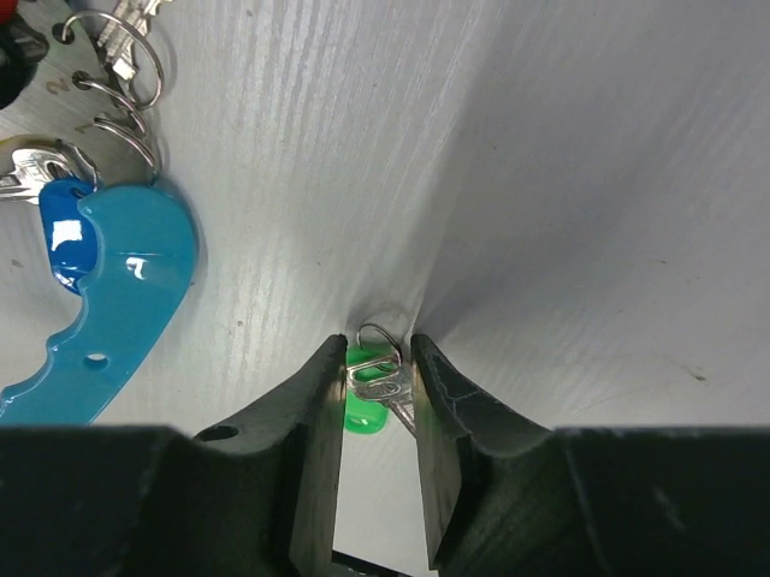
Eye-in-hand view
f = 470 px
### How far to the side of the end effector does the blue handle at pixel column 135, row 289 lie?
left by 7.0 centimetres

